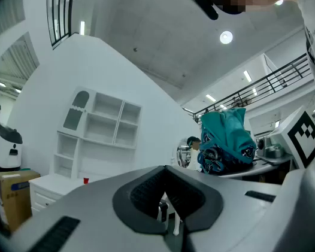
- the spot at pixel [133, 126] vs the spot at pixel [183, 175] nearer camera: spot at pixel [183, 175]
- the spot at pixel [167, 113] z-depth (m): 2.00
- front-most of the spot at pixel [97, 135], the spot at pixel [106, 47]: spot at pixel [97, 135]
- depth reading for the spot at pixel [140, 61] (m): 4.35
